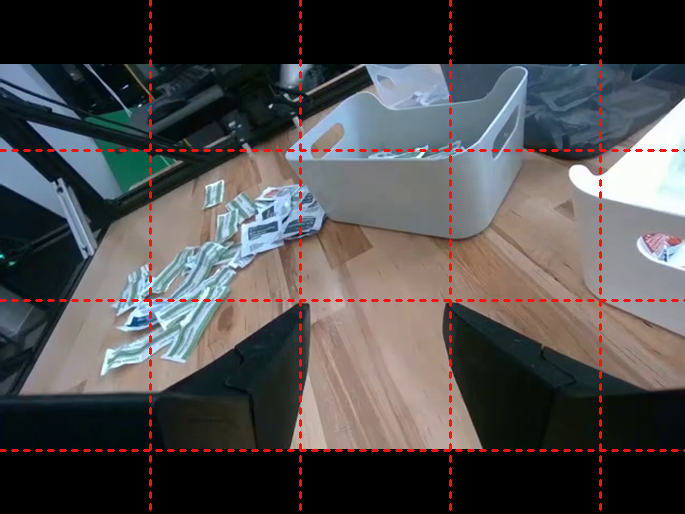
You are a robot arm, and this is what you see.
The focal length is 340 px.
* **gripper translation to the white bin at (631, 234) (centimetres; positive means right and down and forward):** (12.0, -1.1, 5.4)
